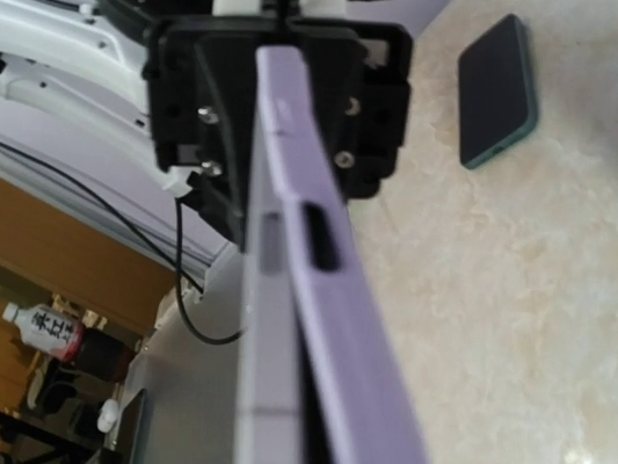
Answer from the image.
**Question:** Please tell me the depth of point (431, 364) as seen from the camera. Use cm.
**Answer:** 37.5 centimeters from the camera.

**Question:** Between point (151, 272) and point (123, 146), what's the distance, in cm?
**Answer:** Around 137.3 centimeters, point to point.

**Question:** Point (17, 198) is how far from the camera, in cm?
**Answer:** Depth: 163.5 centimeters.

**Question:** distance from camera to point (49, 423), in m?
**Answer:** I'd say 3.464 meters.

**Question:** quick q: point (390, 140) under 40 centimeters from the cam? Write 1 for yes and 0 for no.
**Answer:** 1

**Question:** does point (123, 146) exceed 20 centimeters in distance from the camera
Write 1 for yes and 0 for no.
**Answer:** 1

